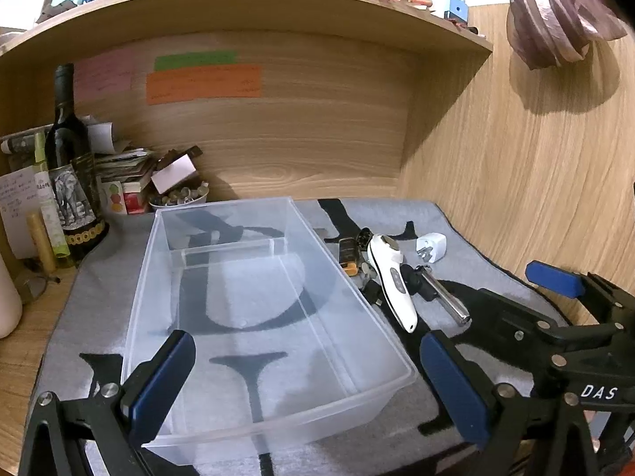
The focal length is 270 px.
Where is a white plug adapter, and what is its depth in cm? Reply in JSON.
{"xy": [430, 244], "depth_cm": 36.1}
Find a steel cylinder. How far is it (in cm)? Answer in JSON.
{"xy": [447, 297], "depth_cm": 28.8}
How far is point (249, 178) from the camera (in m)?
0.49
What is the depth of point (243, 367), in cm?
20.7
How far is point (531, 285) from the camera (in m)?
0.29
